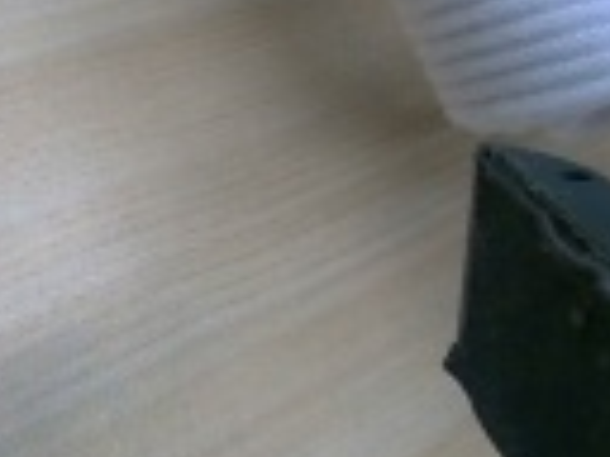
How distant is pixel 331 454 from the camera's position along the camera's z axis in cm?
15.0

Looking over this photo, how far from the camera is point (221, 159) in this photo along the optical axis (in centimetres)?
16.7

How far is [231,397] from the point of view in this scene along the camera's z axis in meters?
0.147

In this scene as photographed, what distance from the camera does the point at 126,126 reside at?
16.1 centimetres

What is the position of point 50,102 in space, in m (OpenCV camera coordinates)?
(-0.040, -0.020, 0.156)

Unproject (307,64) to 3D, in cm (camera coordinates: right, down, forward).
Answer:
(0.0, -3.0, 18.9)

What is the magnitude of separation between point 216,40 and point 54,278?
2.32 inches

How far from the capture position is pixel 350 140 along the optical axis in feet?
0.605

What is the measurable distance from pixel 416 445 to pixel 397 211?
4.1 cm

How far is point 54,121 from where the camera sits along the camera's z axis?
0.154m

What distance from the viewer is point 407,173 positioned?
0.187 metres

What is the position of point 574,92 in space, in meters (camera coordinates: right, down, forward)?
(0.034, -0.018, 0.140)

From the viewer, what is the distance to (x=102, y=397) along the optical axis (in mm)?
137

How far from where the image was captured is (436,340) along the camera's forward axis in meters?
0.171
